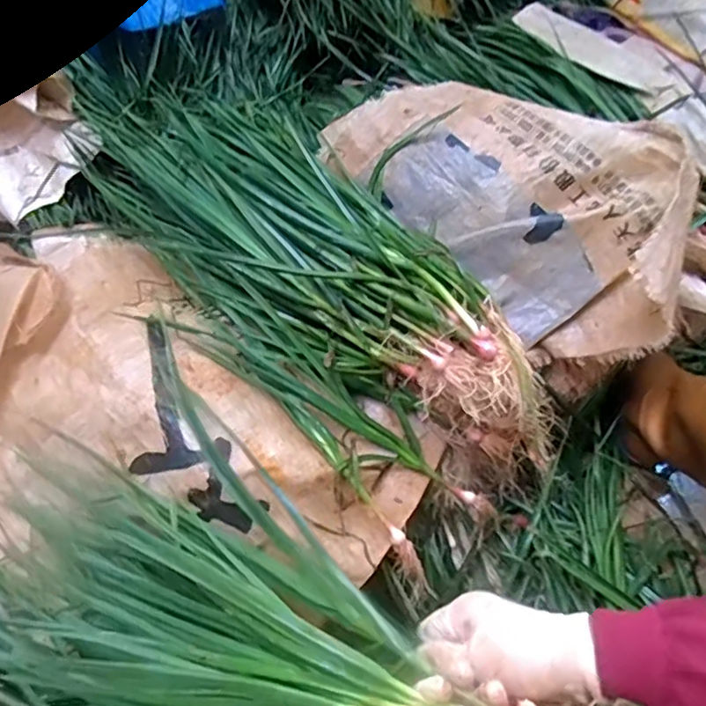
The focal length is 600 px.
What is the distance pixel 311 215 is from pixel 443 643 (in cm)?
44.2

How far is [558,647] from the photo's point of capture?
0.38 meters

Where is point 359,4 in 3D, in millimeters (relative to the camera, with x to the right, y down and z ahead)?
(9, -477, 819)

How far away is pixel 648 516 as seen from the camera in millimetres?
775

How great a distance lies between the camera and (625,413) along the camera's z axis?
792 millimetres

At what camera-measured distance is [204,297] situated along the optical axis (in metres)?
0.65

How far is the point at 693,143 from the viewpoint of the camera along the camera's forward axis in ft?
2.79

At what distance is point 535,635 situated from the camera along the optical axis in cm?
39.6

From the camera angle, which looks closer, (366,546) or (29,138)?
(366,546)

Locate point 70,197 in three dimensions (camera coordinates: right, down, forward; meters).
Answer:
(-0.388, -0.214, 0.823)

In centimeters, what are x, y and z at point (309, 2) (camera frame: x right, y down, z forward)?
(-6.0, -48.3, 82.3)

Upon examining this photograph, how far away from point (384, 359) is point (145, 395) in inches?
9.60

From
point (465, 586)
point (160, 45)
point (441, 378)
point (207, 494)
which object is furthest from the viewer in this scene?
point (160, 45)

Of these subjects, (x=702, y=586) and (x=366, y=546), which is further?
(x=702, y=586)

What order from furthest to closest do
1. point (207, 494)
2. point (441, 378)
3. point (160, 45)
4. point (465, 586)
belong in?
point (160, 45) → point (465, 586) → point (441, 378) → point (207, 494)

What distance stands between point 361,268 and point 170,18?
443 mm

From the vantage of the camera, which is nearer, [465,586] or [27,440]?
[27,440]

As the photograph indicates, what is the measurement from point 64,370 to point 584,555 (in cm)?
61.6

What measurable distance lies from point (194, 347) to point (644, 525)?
0.60 meters

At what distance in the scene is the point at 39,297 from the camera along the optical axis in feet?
1.98

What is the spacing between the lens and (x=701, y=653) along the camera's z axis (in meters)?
0.34

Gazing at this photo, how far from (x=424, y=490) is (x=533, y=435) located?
0.505 feet

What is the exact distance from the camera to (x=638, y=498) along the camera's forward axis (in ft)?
2.60
